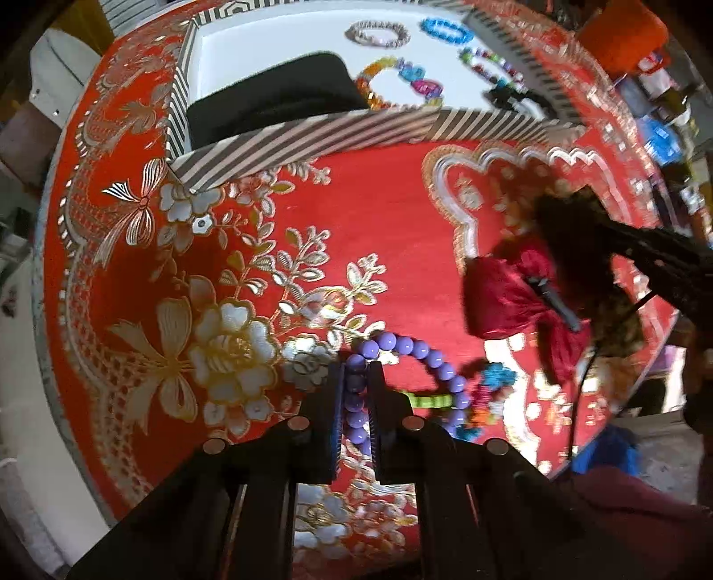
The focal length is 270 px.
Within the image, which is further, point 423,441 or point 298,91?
point 298,91

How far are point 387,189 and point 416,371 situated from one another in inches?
4.04

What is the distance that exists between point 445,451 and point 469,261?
115 millimetres

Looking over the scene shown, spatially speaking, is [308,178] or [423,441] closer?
[423,441]

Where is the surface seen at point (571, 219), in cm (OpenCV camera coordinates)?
(15.2, -5.6, 14.3)

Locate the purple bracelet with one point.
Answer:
(403, 349)

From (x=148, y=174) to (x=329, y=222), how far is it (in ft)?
0.44

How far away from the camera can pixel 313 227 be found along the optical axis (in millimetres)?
141

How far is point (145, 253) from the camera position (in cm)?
12.6

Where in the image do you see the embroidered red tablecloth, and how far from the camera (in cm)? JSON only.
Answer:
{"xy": [379, 214], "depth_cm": 14.7}

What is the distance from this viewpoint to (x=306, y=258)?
0.14 meters

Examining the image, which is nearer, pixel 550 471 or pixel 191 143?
pixel 191 143

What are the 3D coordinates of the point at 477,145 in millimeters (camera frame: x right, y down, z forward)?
(89, -113, 164)

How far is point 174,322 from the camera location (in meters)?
0.12

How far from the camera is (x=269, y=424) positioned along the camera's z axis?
0.13 meters

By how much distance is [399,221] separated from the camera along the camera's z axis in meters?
0.15

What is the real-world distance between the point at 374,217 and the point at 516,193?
0.366ft

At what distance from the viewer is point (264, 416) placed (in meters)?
0.13

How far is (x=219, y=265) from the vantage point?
0.13 meters
